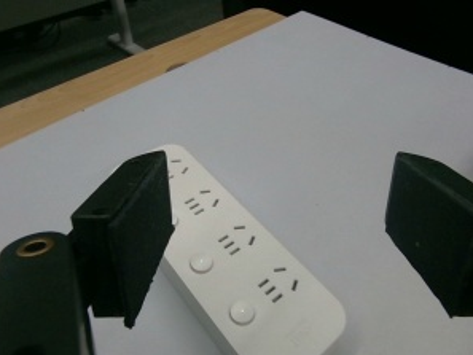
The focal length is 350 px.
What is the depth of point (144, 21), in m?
1.954
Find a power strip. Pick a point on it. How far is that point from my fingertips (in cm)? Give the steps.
Where the fingertips would meet: pixel (287, 197), depth ~ 11.2 cm
Power strip: pixel (271, 314), depth ~ 20.4 cm
Ahead = object depth - fingertip depth = 20.4 - 11.2 = 9.2 cm
Right of the fingertips ~ -0.1 cm
Down from the fingertips ~ 7.1 cm
Total distance = sqrt(ahead**2 + right**2 + down**2) = sqrt(9.2**2 + (-0.1)**2 + 7.1**2) = 11.6 cm
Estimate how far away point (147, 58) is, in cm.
48.2
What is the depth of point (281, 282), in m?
0.217
